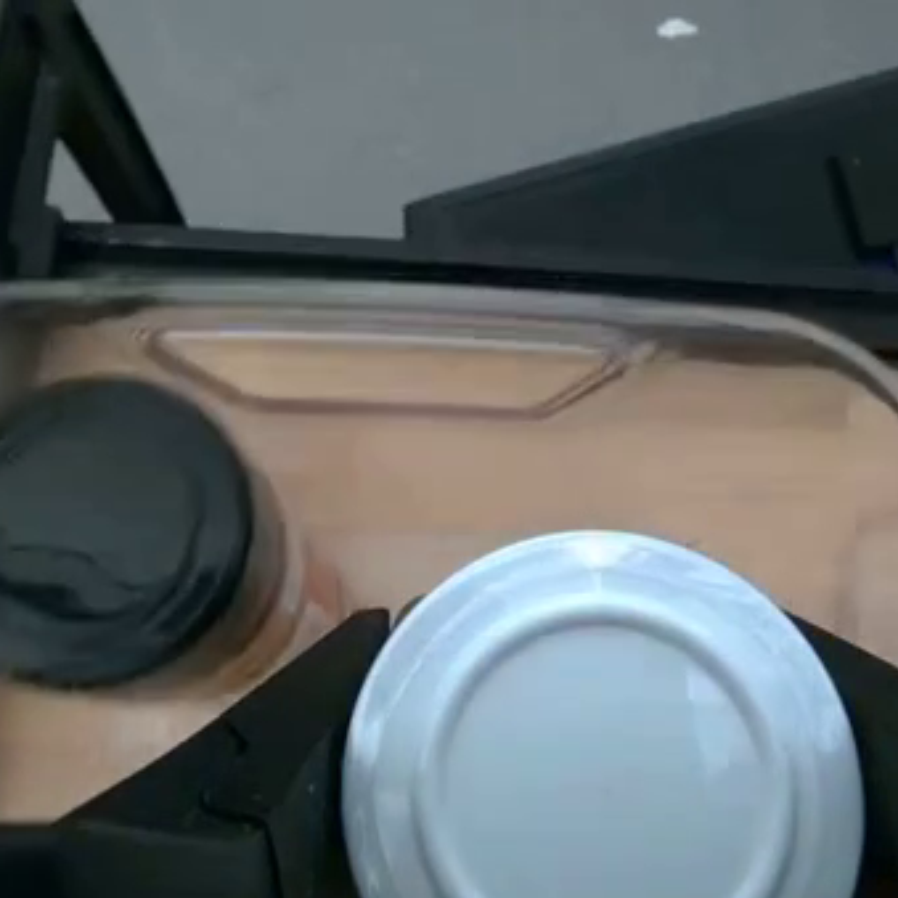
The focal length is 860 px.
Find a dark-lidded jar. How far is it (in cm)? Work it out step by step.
Pixel: (101, 541)
Edges: (136, 380), (136, 679)
Size in the image = 679 - 380 = 299 px
Actual size ≈ 4.0 cm
Depth = focal length * actual size / size in the image = 860 * 4.0 / 299 = 11.5 cm
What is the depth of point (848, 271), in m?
0.223
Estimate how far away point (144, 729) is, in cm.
20.7
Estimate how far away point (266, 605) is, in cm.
12.3
